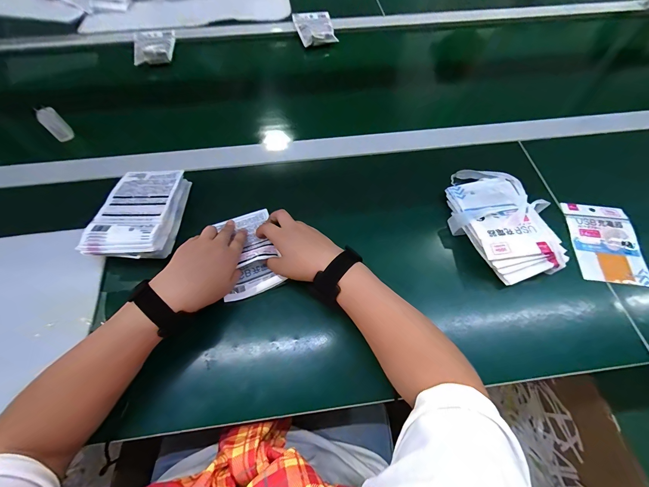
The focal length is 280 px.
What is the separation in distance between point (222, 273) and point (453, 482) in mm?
298

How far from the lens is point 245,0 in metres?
0.863

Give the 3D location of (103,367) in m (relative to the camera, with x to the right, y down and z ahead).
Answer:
(-0.229, 0.128, 0.289)

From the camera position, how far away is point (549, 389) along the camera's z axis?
76.2 centimetres

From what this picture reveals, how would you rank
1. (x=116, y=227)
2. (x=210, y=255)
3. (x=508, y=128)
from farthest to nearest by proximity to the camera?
(x=508, y=128)
(x=116, y=227)
(x=210, y=255)

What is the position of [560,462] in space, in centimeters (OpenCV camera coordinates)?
(63.2, 58.5, 74.9)

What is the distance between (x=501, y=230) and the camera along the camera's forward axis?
0.405m

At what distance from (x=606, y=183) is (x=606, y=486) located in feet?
2.198

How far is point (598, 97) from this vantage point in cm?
91.5

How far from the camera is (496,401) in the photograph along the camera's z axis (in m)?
0.932

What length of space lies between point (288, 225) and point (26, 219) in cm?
50.1

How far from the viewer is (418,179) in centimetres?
65.2

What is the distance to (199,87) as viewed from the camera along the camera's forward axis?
2.723ft

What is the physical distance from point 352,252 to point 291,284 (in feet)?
0.337

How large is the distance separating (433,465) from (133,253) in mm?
410

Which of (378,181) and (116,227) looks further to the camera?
(378,181)

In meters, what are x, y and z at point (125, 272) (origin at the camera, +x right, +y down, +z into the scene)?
(-0.299, 0.043, 0.422)

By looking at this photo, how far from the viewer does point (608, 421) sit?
598 millimetres

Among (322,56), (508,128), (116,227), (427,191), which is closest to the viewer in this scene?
(116,227)

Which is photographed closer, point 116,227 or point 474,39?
point 116,227

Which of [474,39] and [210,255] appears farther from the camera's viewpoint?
[474,39]

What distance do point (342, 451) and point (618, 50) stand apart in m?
1.365

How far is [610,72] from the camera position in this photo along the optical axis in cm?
89.3
